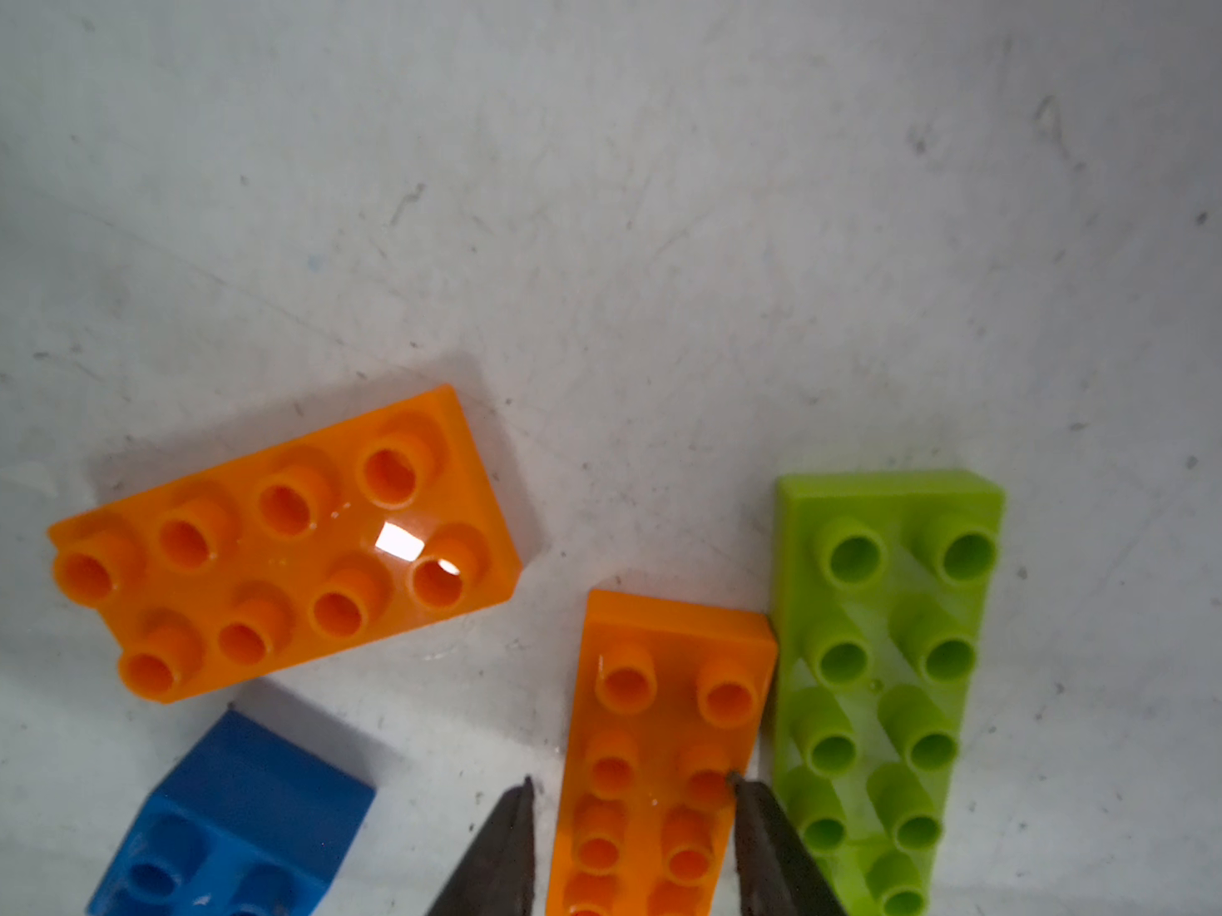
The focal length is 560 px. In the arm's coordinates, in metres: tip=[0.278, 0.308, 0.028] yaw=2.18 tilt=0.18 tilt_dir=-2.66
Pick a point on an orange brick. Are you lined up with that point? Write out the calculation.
Orange brick: pixel (660, 854)
Going straight down, the gripper lands at: (643, 805)
Gap right in the picture ≈ 0.003 m
Gap up in the picture ≈ -0.011 m
Picture right, in the arm's axes = (cos(yaw), sin(yaw)) = (cos(2.18), sin(2.18)) = (-0.572, 0.820)
Picture up, in the arm's axes = (-sin(yaw), cos(yaw)) = (-0.820, -0.572)
Move = gap right · picture right + gap up · picture up = 0.003 · (-0.572, 0.820) + (-0.011) · (-0.820, -0.572) = (0.007, 0.009) m
Goal = tip + move = (0.278, 0.308) + (0.007, 0.009) = (0.285, 0.317) m
Length of the move = √(0.007² + 0.009²) = 0.011 m
Lined up (within 0.02 m)? 0.011 < 0.02, so yes
